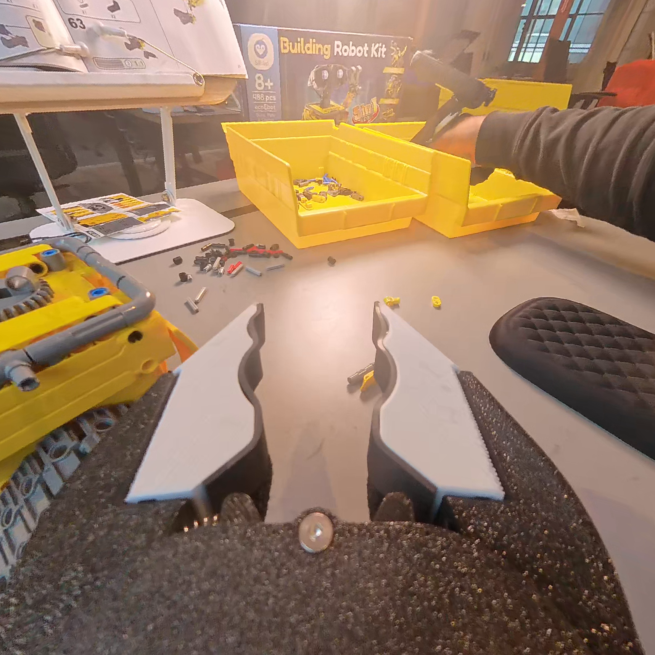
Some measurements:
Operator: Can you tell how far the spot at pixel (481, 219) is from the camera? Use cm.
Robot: 43.1 centimetres
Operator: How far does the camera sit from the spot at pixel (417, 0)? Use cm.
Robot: 59.3 centimetres
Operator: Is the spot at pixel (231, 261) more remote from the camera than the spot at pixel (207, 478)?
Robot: yes
